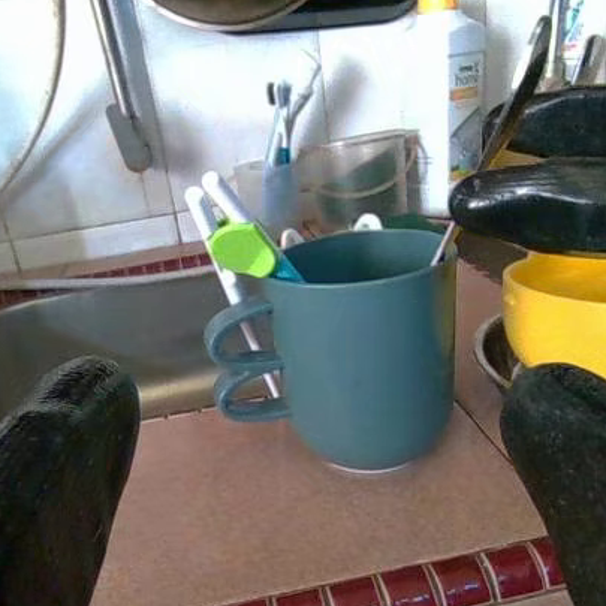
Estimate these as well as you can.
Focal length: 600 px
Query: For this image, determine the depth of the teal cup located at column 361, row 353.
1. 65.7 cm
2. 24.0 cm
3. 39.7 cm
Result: 2.
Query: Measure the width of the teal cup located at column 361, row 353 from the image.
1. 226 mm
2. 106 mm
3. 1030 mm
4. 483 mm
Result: 2.
